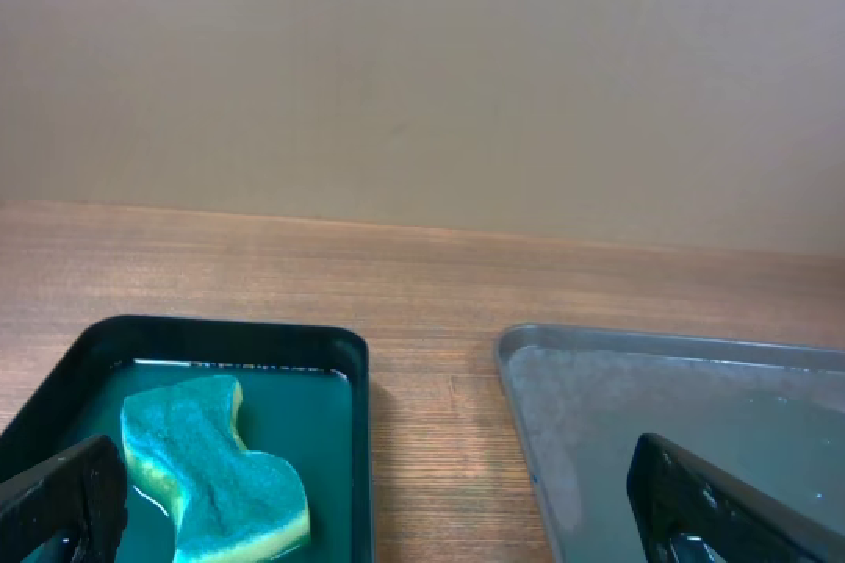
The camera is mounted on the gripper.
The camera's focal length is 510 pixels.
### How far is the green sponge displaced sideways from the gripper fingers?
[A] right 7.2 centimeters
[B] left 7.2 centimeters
B

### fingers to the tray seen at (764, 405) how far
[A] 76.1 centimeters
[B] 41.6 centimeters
B

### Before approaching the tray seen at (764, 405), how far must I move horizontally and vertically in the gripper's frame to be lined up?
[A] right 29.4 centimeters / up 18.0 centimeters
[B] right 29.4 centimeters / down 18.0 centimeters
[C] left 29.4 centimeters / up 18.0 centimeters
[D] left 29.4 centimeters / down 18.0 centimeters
B

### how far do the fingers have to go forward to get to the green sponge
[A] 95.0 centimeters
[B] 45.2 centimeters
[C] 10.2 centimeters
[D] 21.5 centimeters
C

